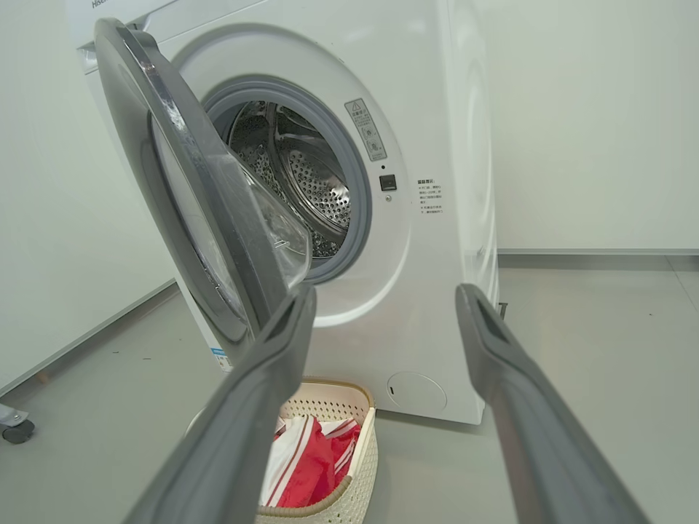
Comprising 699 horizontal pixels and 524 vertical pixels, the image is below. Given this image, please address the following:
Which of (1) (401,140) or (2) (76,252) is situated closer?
(1) (401,140)

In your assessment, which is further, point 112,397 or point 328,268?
point 112,397

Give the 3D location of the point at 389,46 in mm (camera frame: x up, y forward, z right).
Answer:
(229, 373, 41)

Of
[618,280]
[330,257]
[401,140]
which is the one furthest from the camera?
[618,280]

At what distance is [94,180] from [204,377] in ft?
2.203

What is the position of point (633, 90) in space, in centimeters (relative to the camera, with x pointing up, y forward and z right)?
(38.5, 74.6, 63.5)

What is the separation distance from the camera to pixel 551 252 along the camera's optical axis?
101.0 centimetres

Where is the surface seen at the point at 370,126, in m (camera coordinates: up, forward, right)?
(0.165, 0.435, 0.025)

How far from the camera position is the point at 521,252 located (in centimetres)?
104.7

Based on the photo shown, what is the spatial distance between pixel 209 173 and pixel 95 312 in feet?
3.646

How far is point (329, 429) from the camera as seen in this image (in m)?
0.625

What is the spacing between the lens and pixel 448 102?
0.383 meters

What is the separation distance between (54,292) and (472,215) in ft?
3.673

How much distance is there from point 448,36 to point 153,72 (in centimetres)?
28.4

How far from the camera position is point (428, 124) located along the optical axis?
39.8 cm

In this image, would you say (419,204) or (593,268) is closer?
(419,204)

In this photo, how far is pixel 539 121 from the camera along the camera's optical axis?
856 millimetres

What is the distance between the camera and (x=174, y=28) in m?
0.430

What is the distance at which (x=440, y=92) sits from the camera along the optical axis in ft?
1.241

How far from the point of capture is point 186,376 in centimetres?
97.9

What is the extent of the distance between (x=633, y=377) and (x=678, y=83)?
635mm

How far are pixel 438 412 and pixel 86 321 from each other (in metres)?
1.050

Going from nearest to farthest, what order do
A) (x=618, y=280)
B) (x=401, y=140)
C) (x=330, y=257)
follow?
(x=401, y=140) < (x=330, y=257) < (x=618, y=280)
